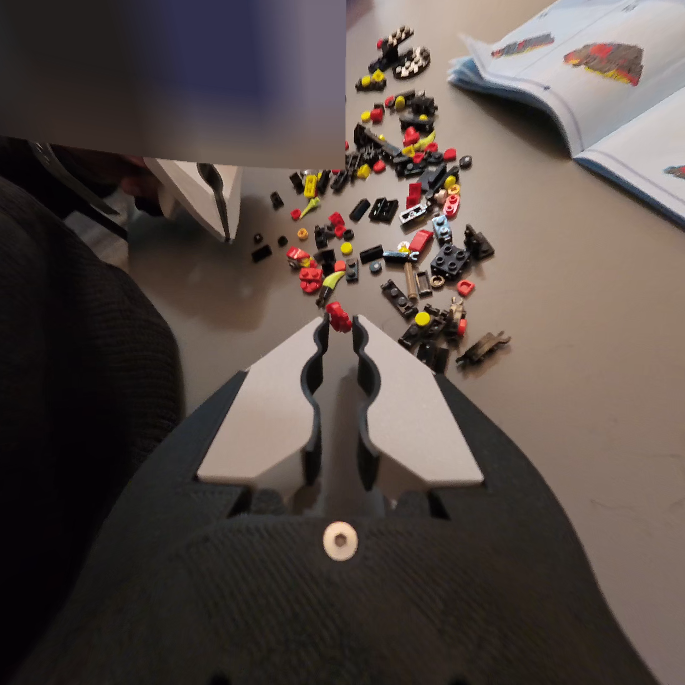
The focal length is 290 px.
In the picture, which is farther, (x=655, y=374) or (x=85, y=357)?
(x=85, y=357)

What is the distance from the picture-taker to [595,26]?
0.173m

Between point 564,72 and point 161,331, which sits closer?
point 564,72

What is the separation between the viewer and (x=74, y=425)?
6.19 inches

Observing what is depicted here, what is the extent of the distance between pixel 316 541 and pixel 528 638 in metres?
0.033

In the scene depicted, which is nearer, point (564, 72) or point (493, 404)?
point (493, 404)

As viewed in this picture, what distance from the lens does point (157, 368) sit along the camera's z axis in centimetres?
20.5

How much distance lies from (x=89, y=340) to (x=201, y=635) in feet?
0.663

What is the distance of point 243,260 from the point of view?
0.236 m

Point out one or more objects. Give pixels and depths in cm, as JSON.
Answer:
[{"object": "open instruction booklet", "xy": [593, 92], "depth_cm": 16.0}]

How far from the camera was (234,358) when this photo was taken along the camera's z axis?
8.03 inches

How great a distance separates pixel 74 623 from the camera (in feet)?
0.144

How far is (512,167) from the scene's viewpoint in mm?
181

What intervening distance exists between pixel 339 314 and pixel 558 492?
122 millimetres

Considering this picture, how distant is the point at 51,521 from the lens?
137 millimetres

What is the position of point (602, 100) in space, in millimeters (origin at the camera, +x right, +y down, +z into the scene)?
(145, -135, 160)

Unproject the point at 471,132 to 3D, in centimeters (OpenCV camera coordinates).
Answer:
(9.0, -14.8, 20.2)

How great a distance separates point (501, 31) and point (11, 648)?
1.520 feet
